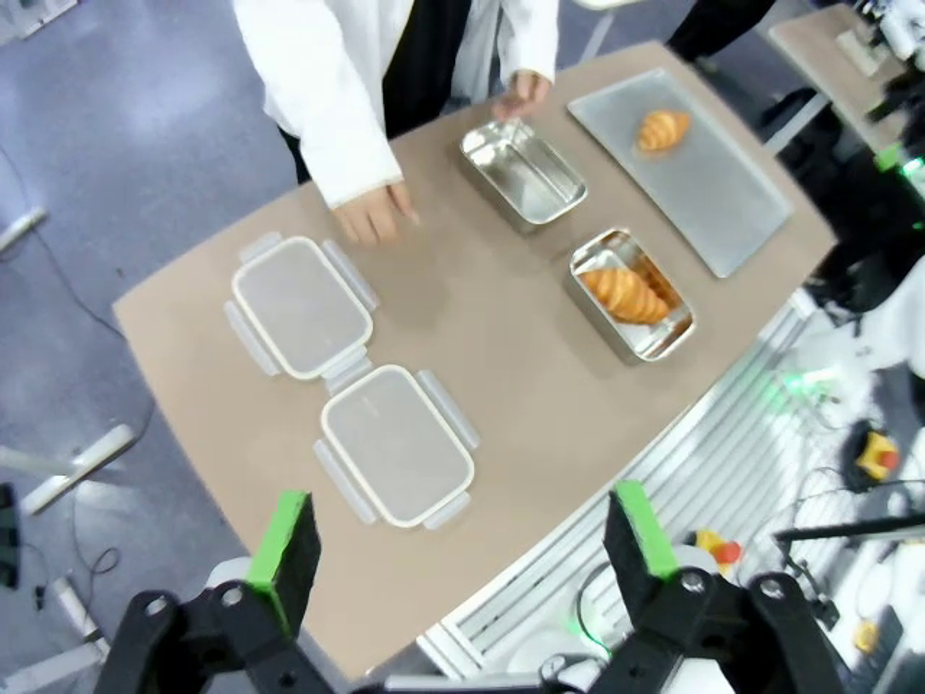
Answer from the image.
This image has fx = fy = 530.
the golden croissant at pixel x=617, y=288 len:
11.3cm
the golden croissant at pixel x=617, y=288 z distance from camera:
71.3cm
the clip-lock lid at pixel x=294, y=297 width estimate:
13.3cm
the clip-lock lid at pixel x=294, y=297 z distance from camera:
66.9cm
